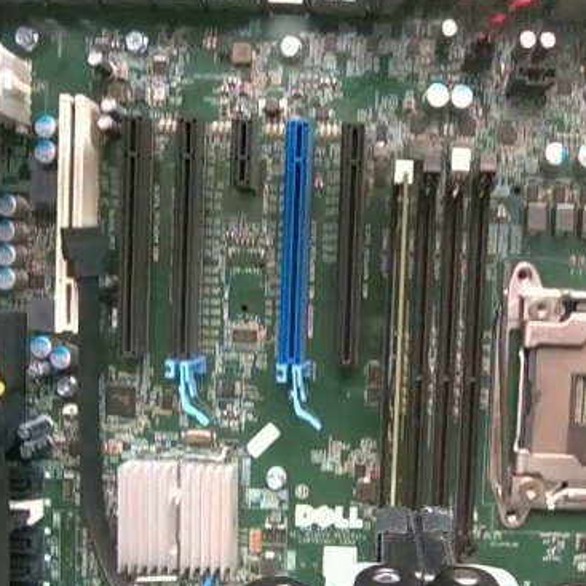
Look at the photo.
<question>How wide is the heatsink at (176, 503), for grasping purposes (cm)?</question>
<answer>Approximately 4.5 cm</answer>
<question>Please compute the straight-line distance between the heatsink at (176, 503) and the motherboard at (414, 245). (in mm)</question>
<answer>Approximately 134 mm</answer>
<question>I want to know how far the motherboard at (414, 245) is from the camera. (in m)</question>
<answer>Approximately 0.240 m</answer>
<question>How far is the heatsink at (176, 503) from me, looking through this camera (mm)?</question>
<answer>Approximately 238 mm</answer>
